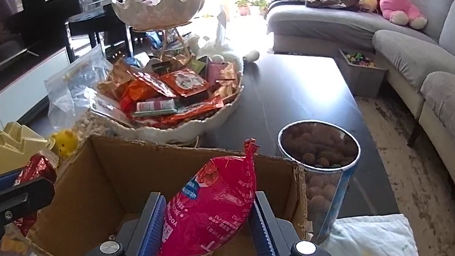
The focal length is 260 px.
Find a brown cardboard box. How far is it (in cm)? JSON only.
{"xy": [104, 187], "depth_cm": 30.7}
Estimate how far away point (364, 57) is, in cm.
144.5
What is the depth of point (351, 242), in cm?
28.2
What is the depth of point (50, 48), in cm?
143.9
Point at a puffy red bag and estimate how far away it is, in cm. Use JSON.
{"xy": [211, 208], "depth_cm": 10.0}
